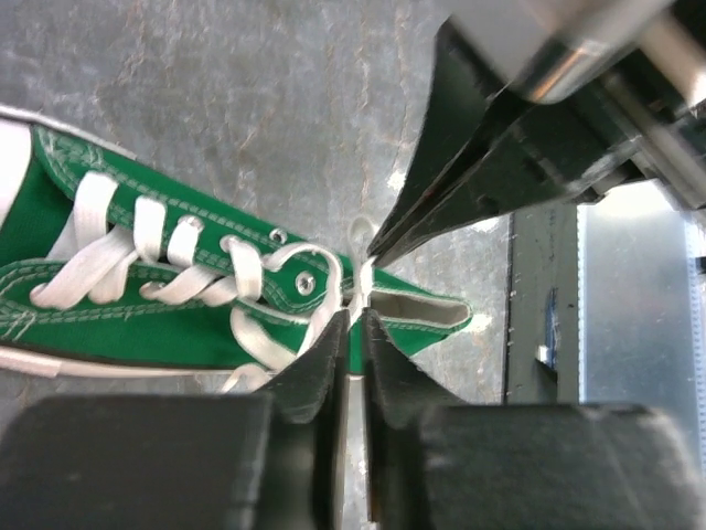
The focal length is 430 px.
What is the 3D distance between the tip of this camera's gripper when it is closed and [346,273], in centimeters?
5.2

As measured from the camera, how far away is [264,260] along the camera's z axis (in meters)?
0.178

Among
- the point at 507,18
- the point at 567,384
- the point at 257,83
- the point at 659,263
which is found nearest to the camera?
the point at 507,18

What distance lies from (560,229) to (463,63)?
0.392 meters

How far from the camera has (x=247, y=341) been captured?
0.179m

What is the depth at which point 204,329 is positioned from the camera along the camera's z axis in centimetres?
18.5

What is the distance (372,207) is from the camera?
0.977 ft

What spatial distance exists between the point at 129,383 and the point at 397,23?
313 mm

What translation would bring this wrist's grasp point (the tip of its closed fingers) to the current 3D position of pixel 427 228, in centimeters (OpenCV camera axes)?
(2.7, -3.3, 1.2)

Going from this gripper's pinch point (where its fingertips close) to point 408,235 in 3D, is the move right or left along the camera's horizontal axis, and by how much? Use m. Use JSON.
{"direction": "right", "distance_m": 0.021}

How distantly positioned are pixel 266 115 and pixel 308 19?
8.2 cm

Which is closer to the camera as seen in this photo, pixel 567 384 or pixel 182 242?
pixel 182 242

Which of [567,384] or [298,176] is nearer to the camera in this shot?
[298,176]

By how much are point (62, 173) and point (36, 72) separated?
76mm

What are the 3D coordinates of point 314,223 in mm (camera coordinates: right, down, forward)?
(-27, -27, 267)

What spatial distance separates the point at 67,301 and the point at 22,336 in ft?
0.081

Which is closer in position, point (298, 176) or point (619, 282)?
point (298, 176)

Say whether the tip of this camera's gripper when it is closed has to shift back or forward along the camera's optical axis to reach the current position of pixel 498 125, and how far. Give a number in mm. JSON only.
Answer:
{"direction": "back", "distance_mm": 35}

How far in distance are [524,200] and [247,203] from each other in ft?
0.539

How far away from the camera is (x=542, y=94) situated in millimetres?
94

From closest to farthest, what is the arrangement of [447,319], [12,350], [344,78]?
[12,350]
[447,319]
[344,78]

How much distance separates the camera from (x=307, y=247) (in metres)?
0.183

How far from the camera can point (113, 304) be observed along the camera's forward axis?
6.43 inches

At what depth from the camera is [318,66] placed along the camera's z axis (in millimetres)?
284

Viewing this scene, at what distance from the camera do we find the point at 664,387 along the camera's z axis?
0.563 metres

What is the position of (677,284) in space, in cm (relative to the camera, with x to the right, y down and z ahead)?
(47.8, 2.6, 64.1)

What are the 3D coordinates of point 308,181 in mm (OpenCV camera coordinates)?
(-31, -53, 268)
